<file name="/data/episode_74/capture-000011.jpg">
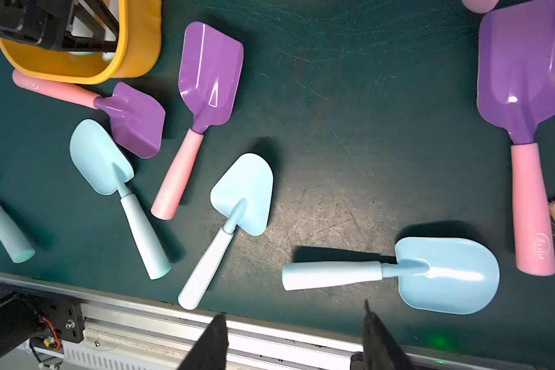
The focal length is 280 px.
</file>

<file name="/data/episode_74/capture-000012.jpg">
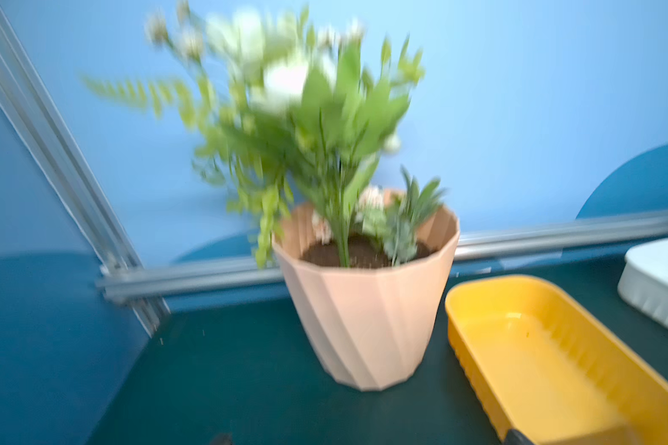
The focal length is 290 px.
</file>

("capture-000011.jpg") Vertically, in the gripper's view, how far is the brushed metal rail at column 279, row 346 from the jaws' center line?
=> Down: 23.6 centimetres.
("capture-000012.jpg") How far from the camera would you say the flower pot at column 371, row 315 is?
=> Approximately 26.1 centimetres.
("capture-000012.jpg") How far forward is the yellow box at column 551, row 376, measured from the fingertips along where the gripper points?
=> Approximately 18.4 centimetres.
